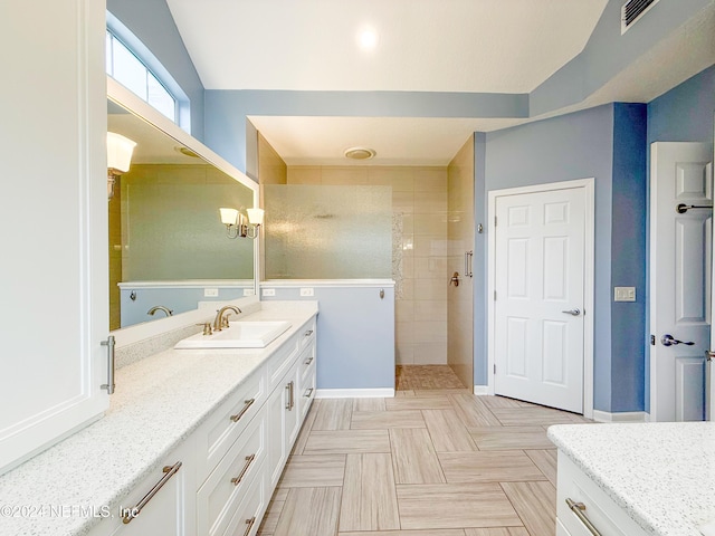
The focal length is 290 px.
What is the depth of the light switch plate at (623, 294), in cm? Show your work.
Edges: (613, 294), (636, 294)
Real size ≈ 18.1 cm
Size in the image = 636 - 613 = 23 px
Depth = focal length * real size / size in the image = 290 * 18.1 / 23 = 228.2 cm
